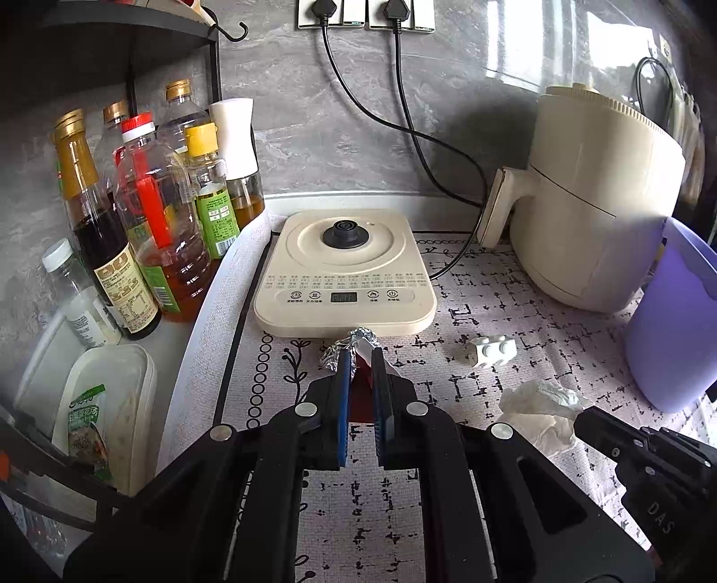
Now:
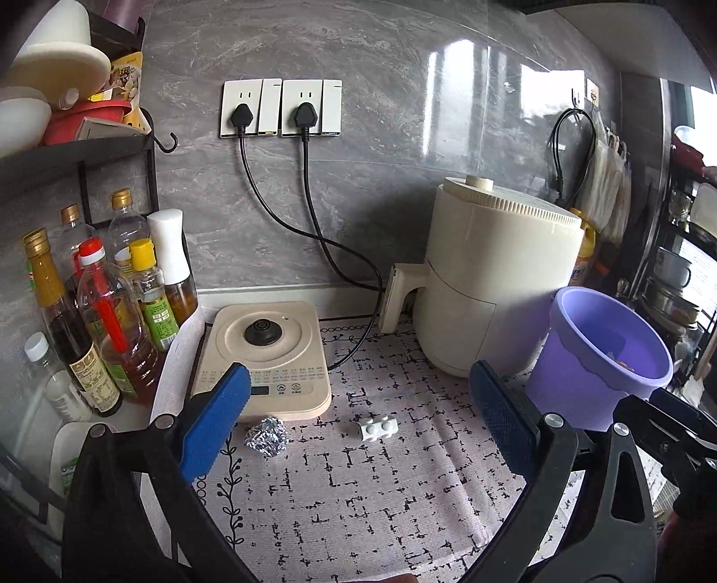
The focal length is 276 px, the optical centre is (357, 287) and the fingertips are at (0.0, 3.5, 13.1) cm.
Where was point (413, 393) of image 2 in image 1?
[522, 316]
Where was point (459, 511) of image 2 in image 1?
[577, 464]
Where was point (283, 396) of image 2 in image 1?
[377, 304]
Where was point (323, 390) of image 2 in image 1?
[427, 299]
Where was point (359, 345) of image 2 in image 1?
[456, 260]
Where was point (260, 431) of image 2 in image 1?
[348, 347]
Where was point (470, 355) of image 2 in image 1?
[583, 277]
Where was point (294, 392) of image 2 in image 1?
[391, 299]
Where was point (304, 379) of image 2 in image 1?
[401, 286]
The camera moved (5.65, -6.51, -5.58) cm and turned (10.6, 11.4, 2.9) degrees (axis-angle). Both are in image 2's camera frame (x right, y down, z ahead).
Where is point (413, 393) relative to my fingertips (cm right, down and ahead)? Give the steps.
In image 1: (522, 316)
Lens distortion: too large to triangulate
Depth by eye ≈ 34.7 cm
Right of the camera ≈ 7.5 cm
Down from the camera ≈ 14.3 cm
Offset = (right, down, depth) − fingertips = (7.5, 14.3, 34.7) − (0.0, 3.5, 13.1) = (7.5, 10.8, 21.6) cm
Is that point where the fingertips would close? no
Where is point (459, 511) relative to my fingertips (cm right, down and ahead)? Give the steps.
In image 1: (577, 464)
Lens distortion: too large to triangulate
Depth by eye ≈ 19.5 cm
Right of the camera ≈ 10.3 cm
Down from the camera ≈ 22.6 cm
Offset = (right, down, depth) − fingertips = (10.3, 22.6, 19.5) − (0.0, 3.5, 13.1) = (10.3, 19.1, 6.4) cm
Is that point where the fingertips would close? no
